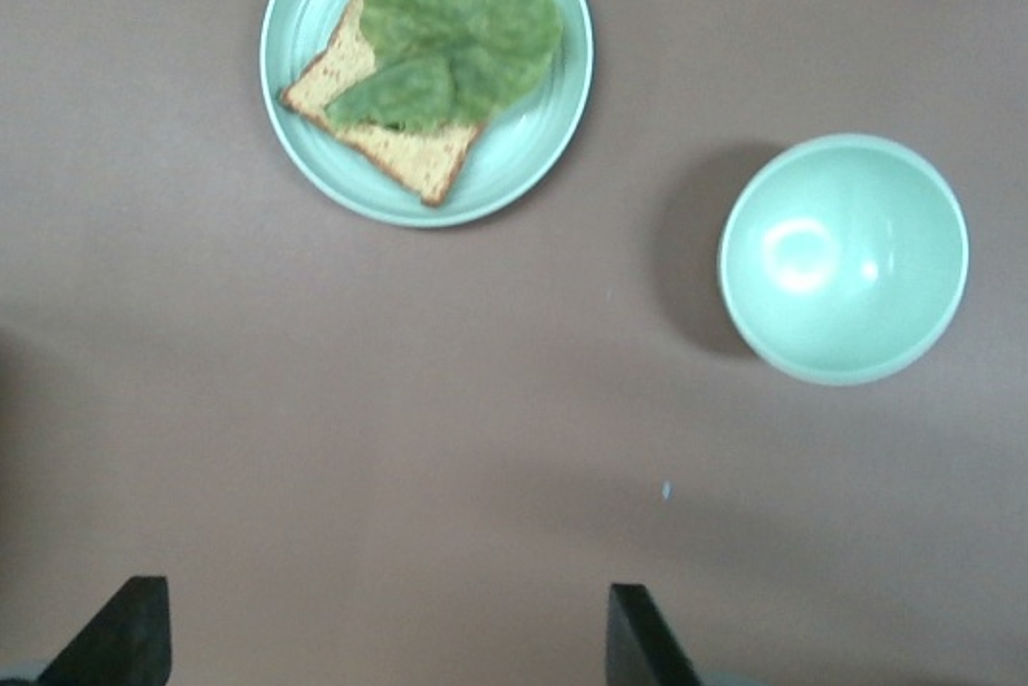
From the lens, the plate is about 0.456 meters away.
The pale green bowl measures 0.133 meters across.
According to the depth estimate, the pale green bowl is 0.448 meters from the camera.
